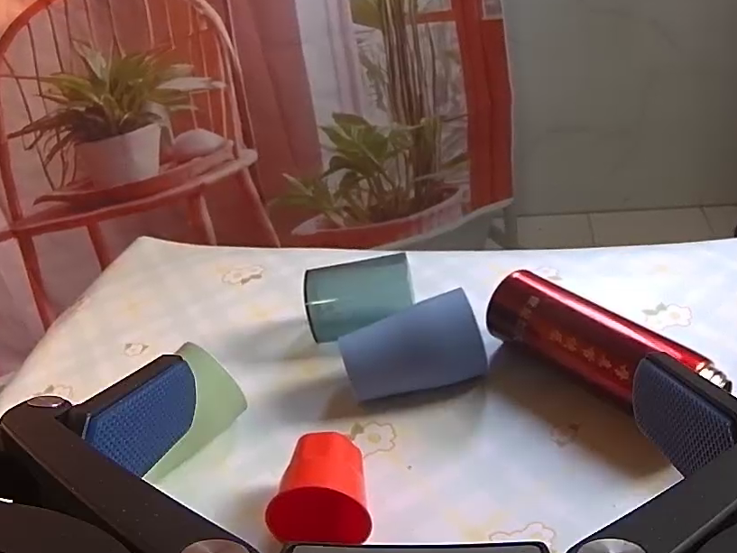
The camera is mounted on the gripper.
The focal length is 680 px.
With the least rotation, the arm should get the red metal bottle at <533, 313> off the edge of the image. Should the camera yaw right or left? Answer: left
From which side should air be blown at the red metal bottle at <533, 313> to move it toward the photo's middle, right or left? Answer: right
